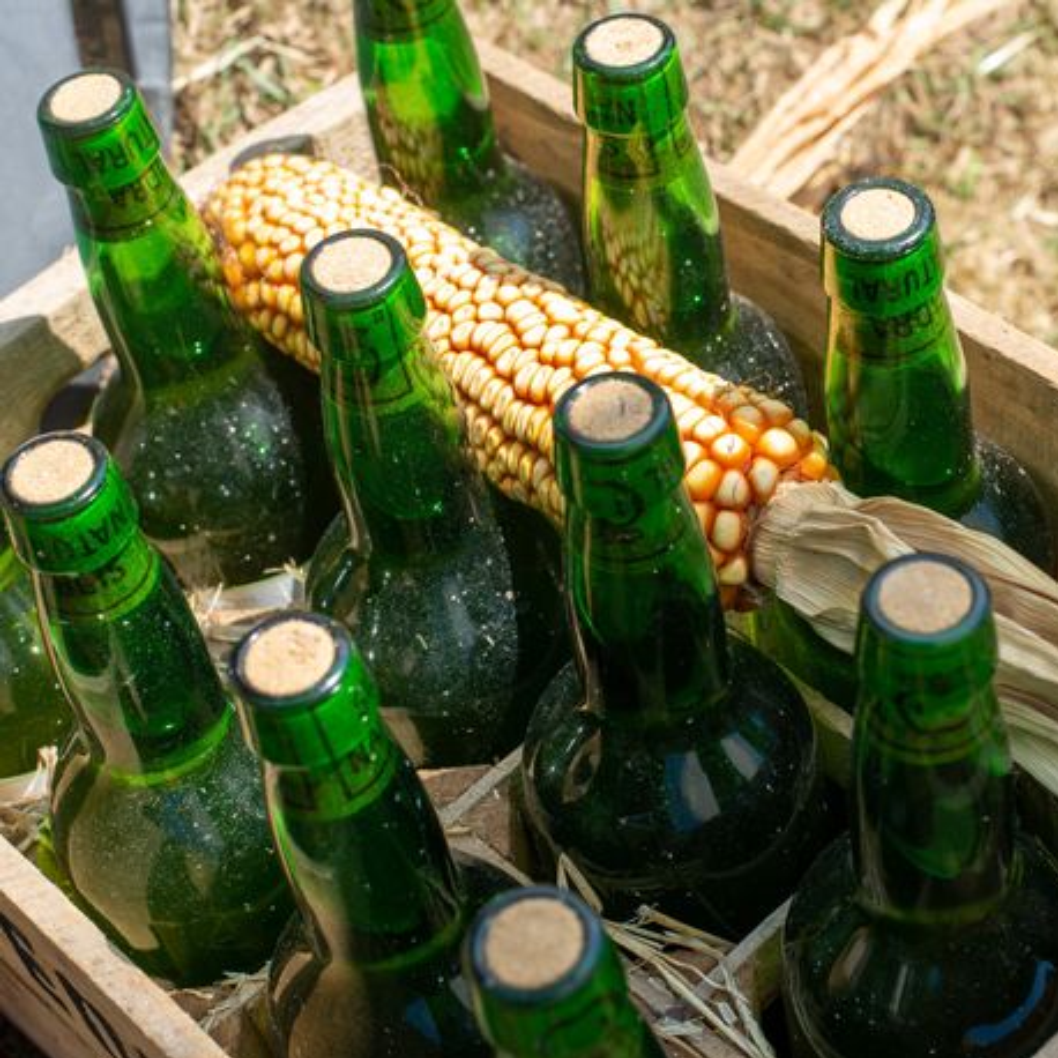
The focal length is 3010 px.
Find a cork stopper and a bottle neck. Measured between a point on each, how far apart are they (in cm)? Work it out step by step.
Cork stopper: at (534, 943), depth ≈ 60.7 cm
Bottle neck: at (932, 798), depth ≈ 67.2 cm
Gap in the image plane ≈ 8.8 cm
Depth gap = 67.2 − 60.7 = 6.5 cm
Total distance = √(gap in the image plane² + depth gap²) = √(8.8² + 6.5²) = 10.9 cm
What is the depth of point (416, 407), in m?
0.770
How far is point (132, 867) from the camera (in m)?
0.792
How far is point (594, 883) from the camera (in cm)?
78.4
